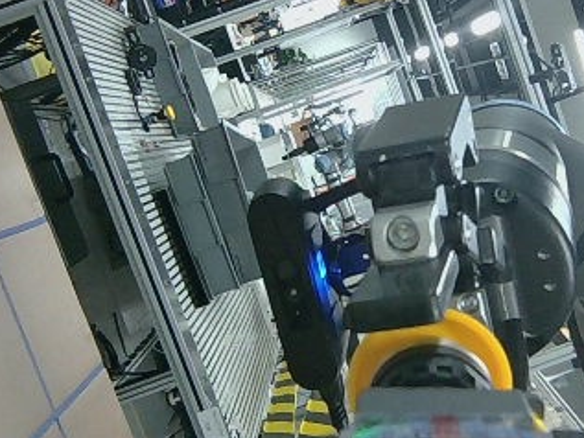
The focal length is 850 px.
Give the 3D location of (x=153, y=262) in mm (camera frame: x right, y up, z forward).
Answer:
(-297, -93, 1898)

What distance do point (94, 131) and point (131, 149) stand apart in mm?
136

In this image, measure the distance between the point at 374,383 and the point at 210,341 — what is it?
1.957 meters

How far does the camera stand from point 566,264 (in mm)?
289

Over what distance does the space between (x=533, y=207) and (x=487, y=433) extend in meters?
0.166

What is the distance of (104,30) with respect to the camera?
7.085 ft

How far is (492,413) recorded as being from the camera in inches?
5.54

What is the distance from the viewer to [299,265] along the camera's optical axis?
346 mm

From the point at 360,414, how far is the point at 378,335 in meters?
0.049

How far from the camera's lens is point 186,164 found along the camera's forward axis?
7.042ft

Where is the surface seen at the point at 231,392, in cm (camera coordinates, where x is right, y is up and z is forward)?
(-14.5, -42.4, 213.2)

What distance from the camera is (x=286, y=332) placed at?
35.9 cm

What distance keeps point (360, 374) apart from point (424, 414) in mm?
46

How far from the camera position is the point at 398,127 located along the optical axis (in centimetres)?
22.1

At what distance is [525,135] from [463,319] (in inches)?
8.11

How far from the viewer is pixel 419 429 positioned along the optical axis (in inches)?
5.51

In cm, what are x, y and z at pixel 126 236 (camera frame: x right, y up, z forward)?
(-35.6, -3.7, 190.0)

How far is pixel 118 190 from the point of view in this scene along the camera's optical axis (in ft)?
6.209
